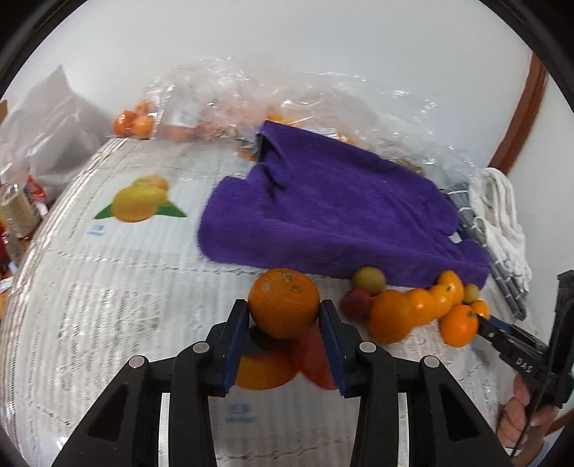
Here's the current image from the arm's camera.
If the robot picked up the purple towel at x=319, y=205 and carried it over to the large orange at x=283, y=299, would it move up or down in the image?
down
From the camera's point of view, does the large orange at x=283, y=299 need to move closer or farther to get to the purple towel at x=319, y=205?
farther
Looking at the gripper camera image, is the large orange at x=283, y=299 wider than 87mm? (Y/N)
N
